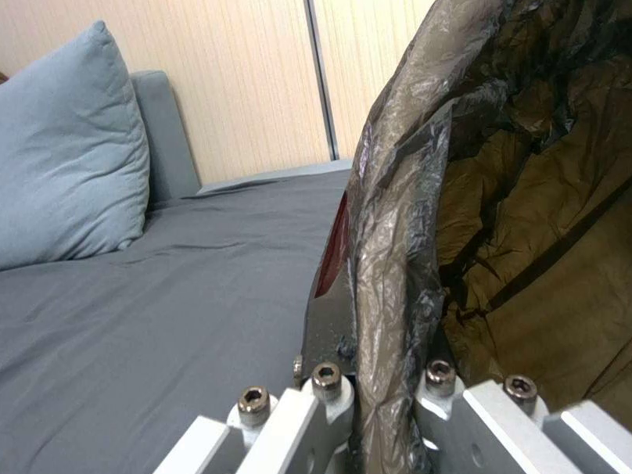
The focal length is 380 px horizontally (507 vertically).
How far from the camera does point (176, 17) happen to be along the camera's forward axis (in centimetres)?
109.8

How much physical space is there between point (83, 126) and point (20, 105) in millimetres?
188

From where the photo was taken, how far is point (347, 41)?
3.174 feet

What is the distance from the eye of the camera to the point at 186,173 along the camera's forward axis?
1162 millimetres

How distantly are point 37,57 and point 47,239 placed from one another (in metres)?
0.635

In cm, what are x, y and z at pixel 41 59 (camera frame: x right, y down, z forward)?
(-71.4, -34.6, 104.0)

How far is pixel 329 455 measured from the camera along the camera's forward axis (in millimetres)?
96

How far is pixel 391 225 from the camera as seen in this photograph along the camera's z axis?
0.106 meters

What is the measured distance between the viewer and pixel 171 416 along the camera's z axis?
401 millimetres

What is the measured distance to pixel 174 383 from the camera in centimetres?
44.6

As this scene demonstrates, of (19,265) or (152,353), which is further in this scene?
(19,265)

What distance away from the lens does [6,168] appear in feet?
3.355

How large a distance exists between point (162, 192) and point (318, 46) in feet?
1.764

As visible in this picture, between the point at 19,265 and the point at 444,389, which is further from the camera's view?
the point at 19,265

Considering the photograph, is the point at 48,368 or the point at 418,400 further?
the point at 48,368

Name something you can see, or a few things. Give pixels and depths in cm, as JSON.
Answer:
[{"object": "black bag liner", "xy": [389, 302], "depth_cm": 10.1}]

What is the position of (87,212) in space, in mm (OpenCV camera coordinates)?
(-547, -43, 941)
